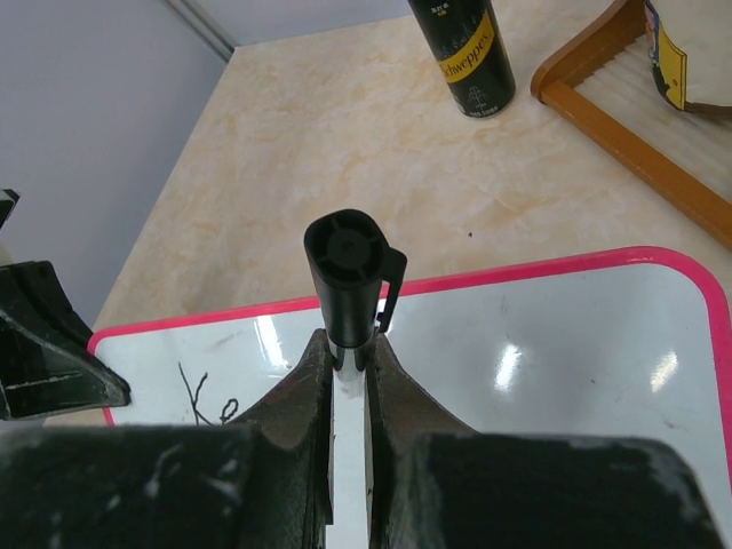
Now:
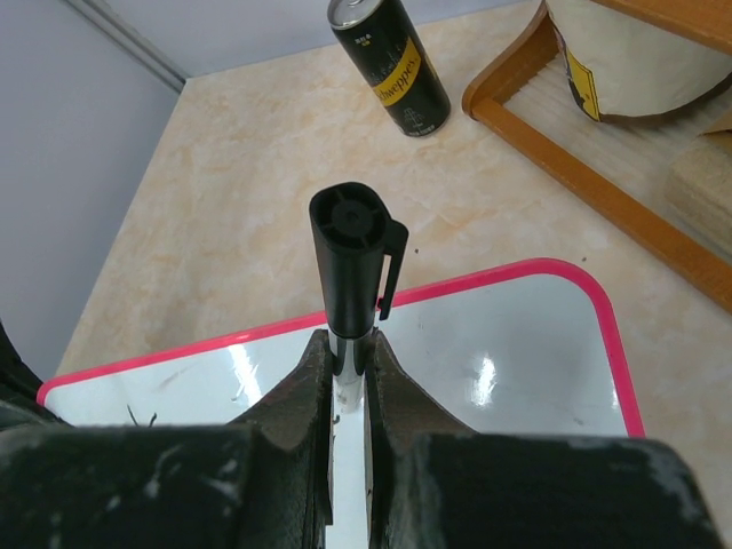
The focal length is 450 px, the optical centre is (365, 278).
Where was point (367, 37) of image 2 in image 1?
[444, 6]
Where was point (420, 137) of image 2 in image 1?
[480, 119]
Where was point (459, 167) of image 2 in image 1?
[521, 151]
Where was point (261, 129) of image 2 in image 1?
[311, 102]
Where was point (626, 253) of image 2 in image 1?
[700, 251]
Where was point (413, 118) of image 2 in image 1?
[477, 97]
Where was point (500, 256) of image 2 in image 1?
[560, 246]
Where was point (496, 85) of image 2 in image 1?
[570, 67]
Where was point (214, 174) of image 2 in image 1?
[260, 144]
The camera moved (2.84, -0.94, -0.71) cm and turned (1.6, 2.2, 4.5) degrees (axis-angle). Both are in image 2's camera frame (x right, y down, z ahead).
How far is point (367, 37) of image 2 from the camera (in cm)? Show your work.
Same point in image 1: (444, 6)
Lens distortion: small
Without the rotation = (444, 6) rotated by (-1.6, -2.2, -4.5) degrees = (405, 20)
Parallax in x = 405 - 367 = 38 px
Pixels from centre = 405 - 365 = 40 px
Depth = (focal length * move right - pixels from centre * move ahead) / parallax = (450 * 2.84 - 40 * (-0.71)) / 38 = (1278 - (-28.4)) / 38 = 1306.4 / 38 = 34.4 cm
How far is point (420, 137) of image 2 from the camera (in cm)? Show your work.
Same point in image 1: (480, 119)
Lens distortion: small
Without the rotation = (480, 119) rotated by (-1.6, -2.2, -4.5) degrees = (449, 127)
Parallax in x = 449 - 420 = 29 px
Pixels from centre = 449 - 365 = 84 px
Depth = (focal length * move right - pixels from centre * move ahead) / parallax = (450 * 2.84 - 84 * (-0.71)) / 29 = (1278 - (-59.64)) / 29 = 1337.64 / 29 = 46.1 cm
